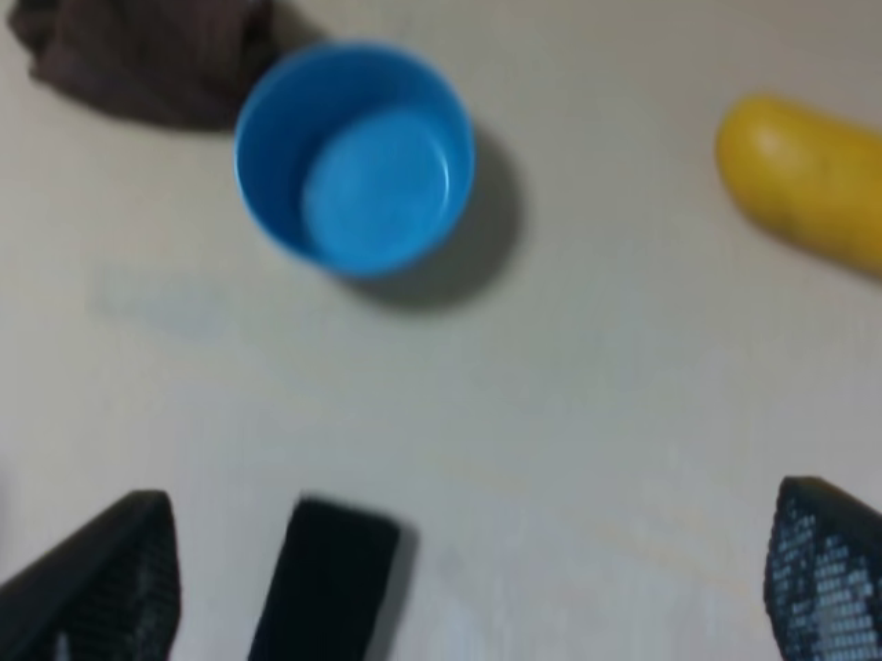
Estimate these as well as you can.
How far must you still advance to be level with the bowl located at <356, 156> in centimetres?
roughly 34.8 cm

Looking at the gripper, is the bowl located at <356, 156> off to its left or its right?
left

